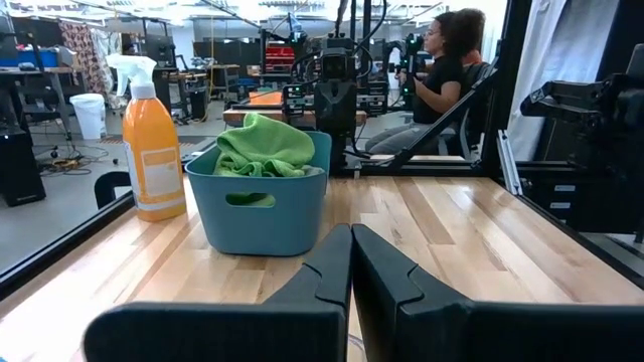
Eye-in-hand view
### Let me know how far beyond the spot at pixel (x=315, y=254) the spot at pixel (x=244, y=43) sits along the viewing direction. Use cm. Round it. Reply in plain English.
Roughly 496 cm farther from the camera.

### For this image, determine the depth of the spot at pixel (x=240, y=48). Use cm. Round it. Reply in plain English.
Approximately 506 cm.

### Tell me the distance from the camera to the spot at pixel (x=498, y=130). Use cm. Round it. Reply in plain English.
72 cm.

### Looking at this photo, is the spot at pixel (x=613, y=176) farther from the camera than the spot at pixel (x=377, y=136)? Write 1 for yes and 0 for no.
0

### If I'm looking through this camera, how far away is the spot at pixel (x=195, y=179)? Use cm. Round it. Reply in plain English.
Somewhere near 39 cm.

